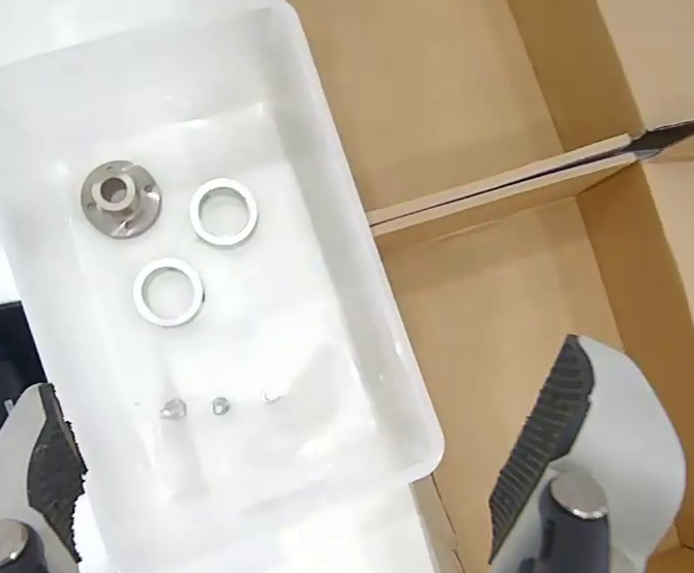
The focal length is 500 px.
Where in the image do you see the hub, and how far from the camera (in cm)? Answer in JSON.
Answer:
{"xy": [121, 197], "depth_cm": 35.7}

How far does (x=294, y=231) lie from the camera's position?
383 mm

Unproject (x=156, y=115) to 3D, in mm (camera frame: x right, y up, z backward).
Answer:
(-141, 123, -371)

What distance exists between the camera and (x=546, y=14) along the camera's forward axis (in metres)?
0.42

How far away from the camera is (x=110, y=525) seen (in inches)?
9.73

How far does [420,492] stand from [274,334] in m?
0.16

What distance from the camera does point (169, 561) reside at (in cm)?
24.8

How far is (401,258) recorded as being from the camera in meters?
0.40

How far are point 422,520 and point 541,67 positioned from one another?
1.241 ft

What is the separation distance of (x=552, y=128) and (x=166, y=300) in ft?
1.12

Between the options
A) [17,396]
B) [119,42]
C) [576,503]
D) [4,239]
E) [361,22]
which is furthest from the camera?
[17,396]

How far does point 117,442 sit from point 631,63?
0.45 meters

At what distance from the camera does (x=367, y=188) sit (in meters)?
0.40

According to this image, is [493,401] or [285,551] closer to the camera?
[285,551]

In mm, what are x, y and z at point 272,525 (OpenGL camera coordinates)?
(-44, -133, -261)

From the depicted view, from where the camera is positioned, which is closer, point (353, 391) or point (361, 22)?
point (353, 391)

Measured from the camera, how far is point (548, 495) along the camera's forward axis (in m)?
0.08

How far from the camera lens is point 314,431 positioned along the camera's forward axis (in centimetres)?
36.2
